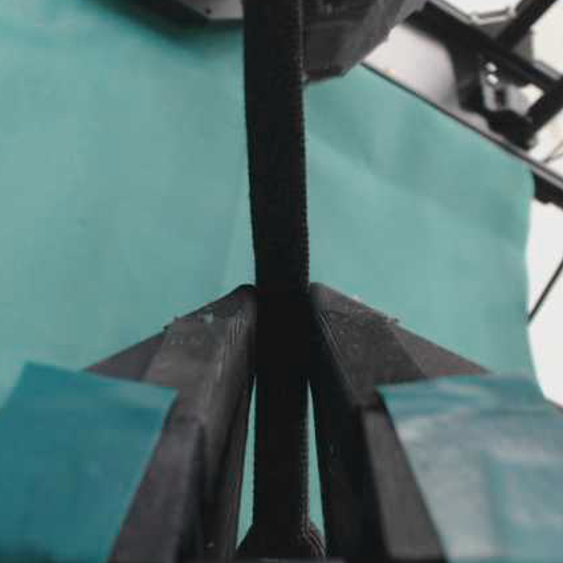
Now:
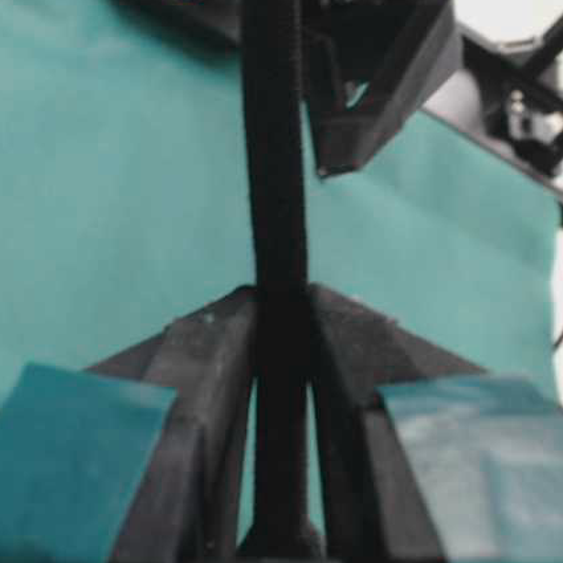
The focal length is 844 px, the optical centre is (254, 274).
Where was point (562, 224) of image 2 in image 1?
[535, 195]
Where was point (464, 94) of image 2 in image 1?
[436, 66]
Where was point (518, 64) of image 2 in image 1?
[492, 35]
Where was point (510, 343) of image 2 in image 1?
[484, 316]
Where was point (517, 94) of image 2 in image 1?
[491, 66]
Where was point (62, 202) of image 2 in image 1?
[27, 182]
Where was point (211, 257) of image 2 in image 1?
[181, 236]
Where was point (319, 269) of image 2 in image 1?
hidden
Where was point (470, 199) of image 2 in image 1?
[444, 172]
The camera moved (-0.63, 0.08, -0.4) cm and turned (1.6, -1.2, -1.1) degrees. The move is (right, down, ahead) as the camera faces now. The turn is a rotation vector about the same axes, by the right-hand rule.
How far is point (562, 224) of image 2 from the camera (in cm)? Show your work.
Same point in image 1: (535, 195)
Lens distortion: small
Corrected for the turn = (535, 195) rotated by (-1.6, 1.2, 1.1) degrees = (555, 224)
Shift in x = 555 − 562 = -7 px, too small to triangulate
Estimated depth ≈ 76.5 cm
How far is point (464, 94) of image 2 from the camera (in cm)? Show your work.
Same point in image 1: (436, 66)
Lens distortion: small
Corrected for the turn = (436, 66) rotated by (-1.6, 1.2, 1.1) degrees = (457, 94)
Shift in x = 457 − 464 = -7 px, too small to triangulate
Estimated depth ≈ 84.0 cm
